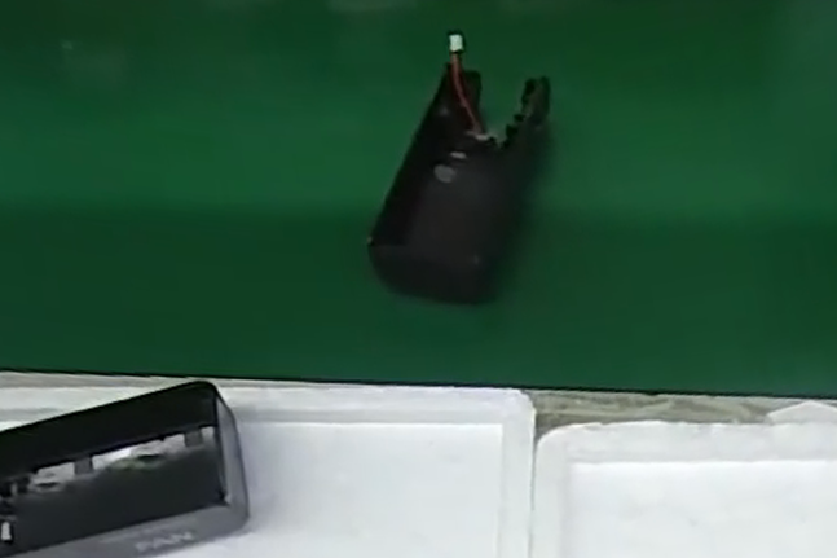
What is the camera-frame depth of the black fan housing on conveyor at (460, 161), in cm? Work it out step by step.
Edge pixels: (533, 77), (446, 302)
True size parallel to the image plane ≈ 9.7 cm
Size in pixels = √((533 − 446)² + (302 − 77)²) = 241 px
Focal length ≈ 1030 px
Distance from the camera = focal length × true size / size in pixels = 1030 × 9.7 / 241 = 41.5 cm
